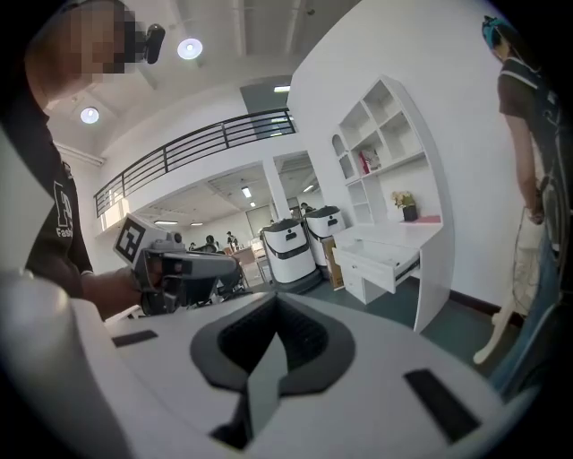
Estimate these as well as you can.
Ranking the surface at [242, 177] and the surface at [187, 230] by depth, the farther comes out as the surface at [187, 230].
The camera sees the surface at [326, 252] at a depth of 1.7 metres.
From where the picture was taken, the surface at [275, 129] is about 2.8 metres away.
Seen from the camera, the surface at [204, 188] lies at a depth of 3.2 metres.
